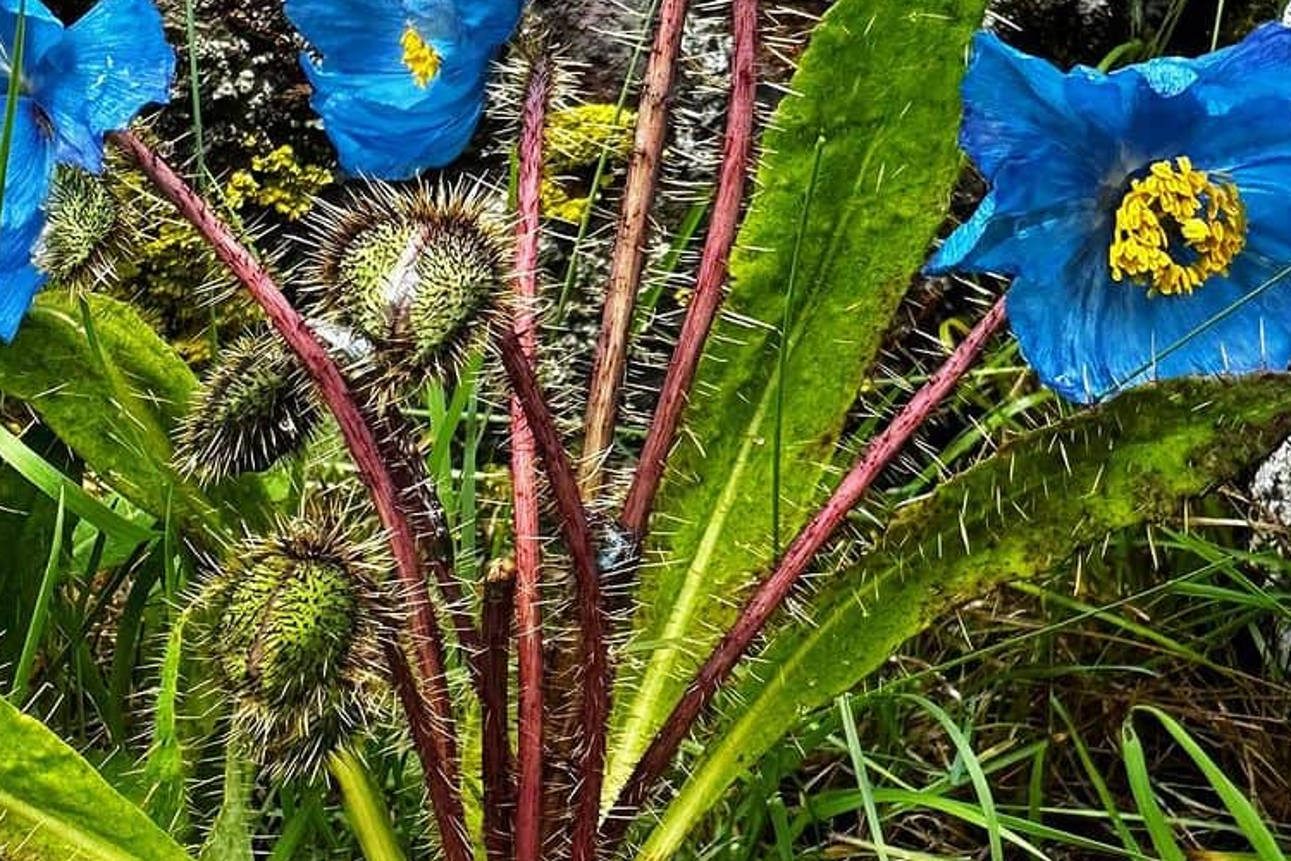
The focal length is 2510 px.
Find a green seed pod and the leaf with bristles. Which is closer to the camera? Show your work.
Green seed pod: at (298, 643), depth ~ 31.5 cm
Leaf with bristles: at (811, 291), depth ~ 39.1 cm
Depths: 31.5 < 39.1
Closer to the camera: green seed pod
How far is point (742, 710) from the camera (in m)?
0.375
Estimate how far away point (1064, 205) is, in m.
0.340
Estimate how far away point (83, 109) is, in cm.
34.3
